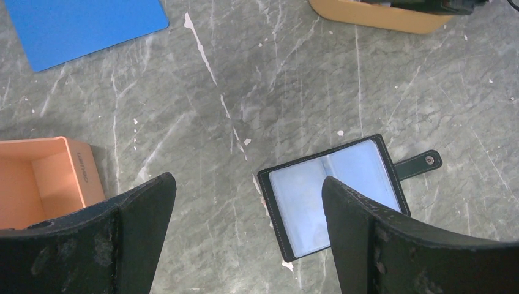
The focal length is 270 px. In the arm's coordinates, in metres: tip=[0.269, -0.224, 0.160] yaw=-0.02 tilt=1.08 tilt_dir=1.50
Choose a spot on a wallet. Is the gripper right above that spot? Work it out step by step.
Wallet: at (357, 162)
Where the gripper would land: (238, 189)
Gap right in the image: about 0.136 m
Gap up in the image: about 0.033 m
Image right, in the arm's axes = (cos(yaw), sin(yaw)) = (cos(-0.02), sin(-0.02)) = (1.000, -0.020)
Image up, in the arm's axes = (-sin(yaw), cos(yaw)) = (0.020, 1.000)
Move = gap right * image right + gap up * image up = 0.136 * (1.000, -0.020) + 0.033 * (0.020, 1.000) = (0.137, 0.030) m
Target = tip + move = (0.269, -0.224) + (0.137, 0.030) = (0.406, -0.194) m
Distance to move = sqrt(0.137^2 + 0.030^2) = 0.140 m
Lined up (within 0.02 m)? 0.140 >= 0.02, so no
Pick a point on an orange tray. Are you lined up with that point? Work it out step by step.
Orange tray: at (51, 186)
Where the gripper would land: (238, 189)
Gap right in the image: about -0.199 m
Gap up in the image: about -0.001 m
Image right, in the arm's axes = (cos(yaw), sin(yaw)) = (cos(-0.02), sin(-0.02)) = (1.000, -0.020)
Image up, in the arm's axes = (-sin(yaw), cos(yaw)) = (0.020, 1.000)
Move = gap right * image right + gap up * image up = -0.199 * (1.000, -0.020) + (-0.001) * (0.020, 1.000) = (-0.199, 0.003) m
Target = tip + move = (0.269, -0.224) + (-0.199, 0.003) = (0.070, -0.221) m
Distance to move = sqrt((-0.199)^2 + 0.003^2) = 0.199 m
Lined up (within 0.02 m)? 0.199 >= 0.02, so no
